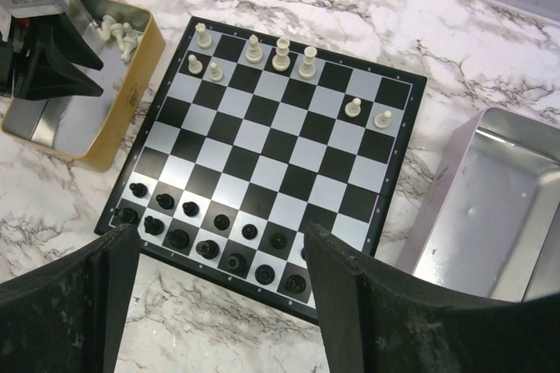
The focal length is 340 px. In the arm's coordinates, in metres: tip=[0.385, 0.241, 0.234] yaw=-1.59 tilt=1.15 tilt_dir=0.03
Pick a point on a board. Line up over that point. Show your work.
Board: pixel (251, 148)
Going straight down, the gripper lands at: (248, 261)
Error right in the image ≈ 0.005 m
Error up in the image ≈ 0.119 m
Image right, in the arm's axes = (cos(yaw), sin(yaw)) = (cos(-1.59), sin(-1.59)) = (-0.019, -1.000)
Image up, in the arm's axes = (-sin(yaw), cos(yaw)) = (1.000, -0.019)
Move = error right * image right + error up * image up = 0.005 * (-0.019, -1.000) + 0.119 * (1.000, -0.019) = (0.119, -0.007) m
Target = tip + move = (0.385, 0.241) + (0.119, -0.007) = (0.504, 0.234) m
Length of the move = sqrt(0.119^2 + (-0.007)^2) = 0.119 m
Lined up before the move (within 0.02 m)? 0.119 >= 0.02, so no
